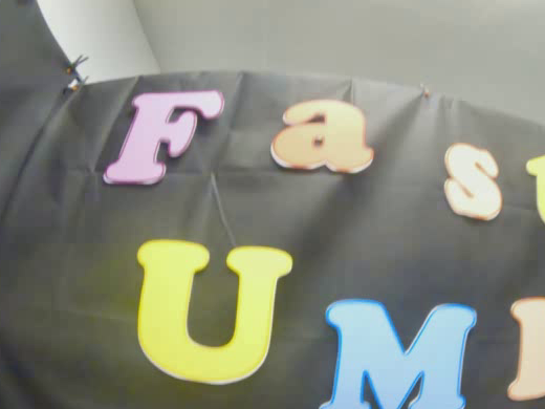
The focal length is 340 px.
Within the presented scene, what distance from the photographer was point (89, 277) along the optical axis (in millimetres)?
725

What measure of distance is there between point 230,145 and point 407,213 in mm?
469

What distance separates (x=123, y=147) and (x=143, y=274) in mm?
415

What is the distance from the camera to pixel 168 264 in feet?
2.399

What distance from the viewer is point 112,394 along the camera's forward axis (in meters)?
0.605

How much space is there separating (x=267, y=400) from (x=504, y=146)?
0.897 m

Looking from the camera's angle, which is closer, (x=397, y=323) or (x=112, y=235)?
(x=397, y=323)

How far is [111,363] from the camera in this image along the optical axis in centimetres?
63.8

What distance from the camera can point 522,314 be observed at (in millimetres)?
549

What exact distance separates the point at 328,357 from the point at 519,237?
21.32 inches

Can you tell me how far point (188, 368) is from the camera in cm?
63.0

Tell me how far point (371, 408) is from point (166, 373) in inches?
18.17

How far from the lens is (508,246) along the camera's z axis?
62.3 centimetres

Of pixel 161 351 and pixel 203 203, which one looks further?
pixel 203 203

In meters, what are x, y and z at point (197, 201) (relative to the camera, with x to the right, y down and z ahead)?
(-0.180, -0.013, 0.798)

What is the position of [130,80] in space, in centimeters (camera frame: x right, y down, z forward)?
(-49.1, -49.8, 100.1)

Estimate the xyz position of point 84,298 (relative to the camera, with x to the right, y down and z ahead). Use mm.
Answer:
(-472, 222, 703)

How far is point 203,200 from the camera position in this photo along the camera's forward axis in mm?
796

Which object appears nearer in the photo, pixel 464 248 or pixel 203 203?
pixel 464 248

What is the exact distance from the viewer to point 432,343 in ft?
1.922

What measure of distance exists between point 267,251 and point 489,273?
1.650 feet
